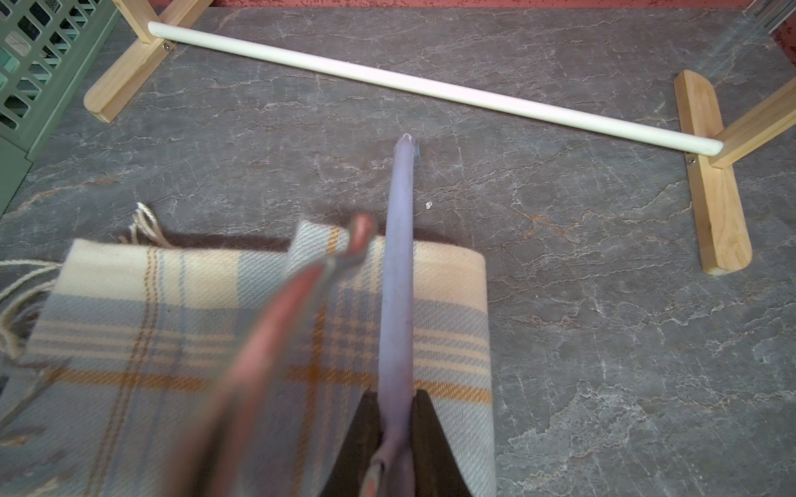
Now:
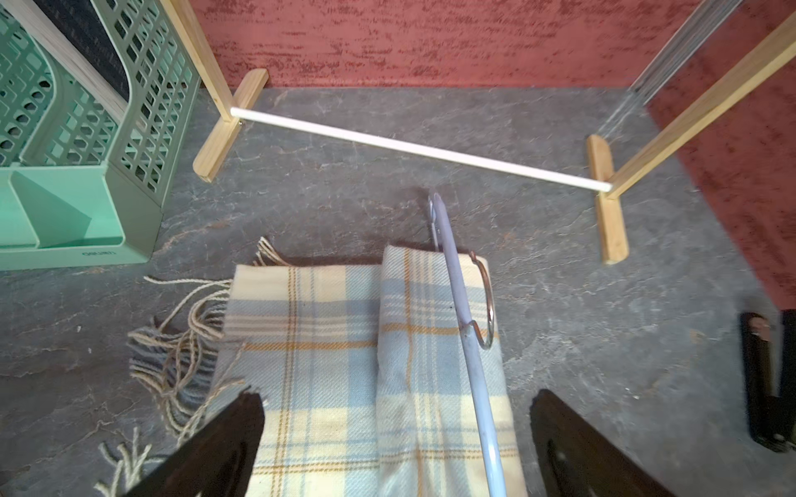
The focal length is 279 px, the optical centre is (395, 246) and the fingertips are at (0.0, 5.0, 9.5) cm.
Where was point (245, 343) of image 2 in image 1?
[52, 369]
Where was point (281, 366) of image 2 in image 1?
[104, 414]
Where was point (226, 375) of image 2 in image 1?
[2, 425]
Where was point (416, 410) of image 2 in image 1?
out of view
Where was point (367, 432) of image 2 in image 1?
out of view
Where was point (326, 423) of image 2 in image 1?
out of view
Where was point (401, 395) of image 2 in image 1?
out of view
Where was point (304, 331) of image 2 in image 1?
[161, 356]
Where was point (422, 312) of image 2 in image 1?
[348, 343]
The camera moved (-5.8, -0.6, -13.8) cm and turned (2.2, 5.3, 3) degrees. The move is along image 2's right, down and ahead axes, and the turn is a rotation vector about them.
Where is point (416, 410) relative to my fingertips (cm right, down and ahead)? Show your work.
In image 1: out of view, so can't triangulate
Depth: about 27.3 cm
Right of the camera: about 2.1 cm
Down from the camera: about 15.1 cm
Offset = (right, down, depth) - fingertips = (2.1, 15.1, 27.3) - (0.0, 5.0, 9.5) = (2.1, 10.1, 17.8) cm
If I closed now, would that point be between the fingertips? no
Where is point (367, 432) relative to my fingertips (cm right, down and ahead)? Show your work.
In image 1: out of view, so can't triangulate
Depth: about 27.3 cm
Right of the camera: about -2.7 cm
Down from the camera: about 17.1 cm
Offset = (right, down, depth) - fingertips = (-2.7, 17.1, 27.3) - (0.0, 5.0, 9.5) = (-2.7, 12.1, 17.8) cm
If I closed now, would that point be between the fingertips? no
